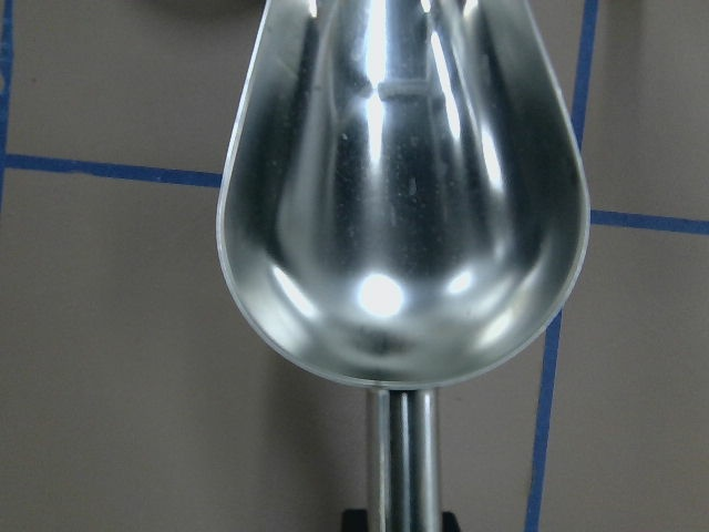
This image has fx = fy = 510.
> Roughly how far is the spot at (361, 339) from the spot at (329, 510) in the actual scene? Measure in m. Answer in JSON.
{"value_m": 0.267}
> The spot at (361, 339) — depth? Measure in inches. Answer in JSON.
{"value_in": 6.0}
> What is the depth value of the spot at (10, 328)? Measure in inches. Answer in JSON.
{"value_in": 14.2}
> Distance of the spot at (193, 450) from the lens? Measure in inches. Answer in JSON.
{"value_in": 14.4}
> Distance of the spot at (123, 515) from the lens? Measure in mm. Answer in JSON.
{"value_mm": 367}
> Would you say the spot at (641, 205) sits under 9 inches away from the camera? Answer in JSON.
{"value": false}
